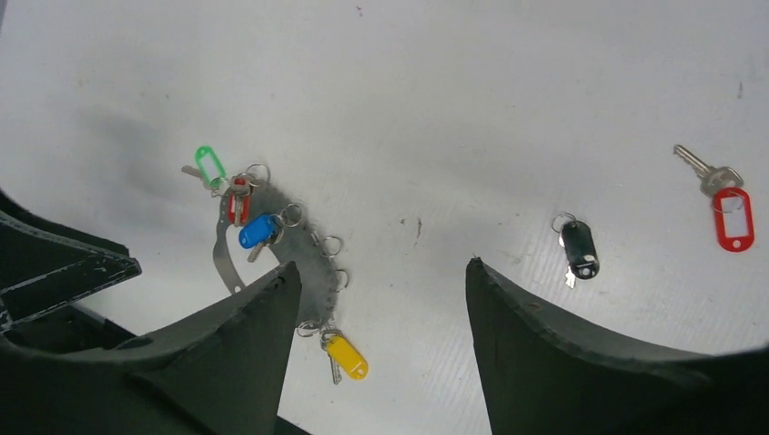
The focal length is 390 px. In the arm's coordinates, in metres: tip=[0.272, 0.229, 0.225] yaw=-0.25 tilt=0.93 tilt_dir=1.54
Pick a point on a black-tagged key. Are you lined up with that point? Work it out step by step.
Black-tagged key: at (575, 231)
Going straight down, the gripper lands at: (448, 244)
Gap right in the image ~ 0.104 m
Gap up in the image ~ 0.011 m
Image right, in the arm's axes = (cos(yaw), sin(yaw)) = (cos(-0.25), sin(-0.25)) = (0.969, -0.247)
Image up, in the arm's axes = (-sin(yaw), cos(yaw)) = (0.247, 0.969)
Move = gap right * image right + gap up * image up = 0.104 * (0.969, -0.247) + 0.011 * (0.247, 0.969) = (0.103, -0.015) m
New position = tip + move = (0.272, 0.229) + (0.103, -0.015) = (0.375, 0.214) m
Length of the move = sqrt(0.103**2 + (-0.015)**2) = 0.104 m
Lined up (within 0.02 m)? 0.104 >= 0.02, so no
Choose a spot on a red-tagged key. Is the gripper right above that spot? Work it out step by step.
Red-tagged key: at (733, 213)
Going straight down, the gripper lands at: (448, 244)
Gap right in the image ~ 0.211 m
Gap up in the image ~ 0.025 m
Image right, in the arm's axes = (cos(yaw), sin(yaw)) = (cos(-0.25), sin(-0.25)) = (0.969, -0.247)
Image up, in the arm's axes = (-sin(yaw), cos(yaw)) = (0.247, 0.969)
Move = gap right * image right + gap up * image up = 0.211 * (0.969, -0.247) + 0.025 * (0.247, 0.969) = (0.211, -0.028) m
New position = tip + move = (0.272, 0.229) + (0.211, -0.028) = (0.483, 0.201) m
Length of the move = sqrt(0.211**2 + (-0.028)**2) = 0.213 m
Lined up (within 0.02 m)? 0.213 >= 0.02, so no
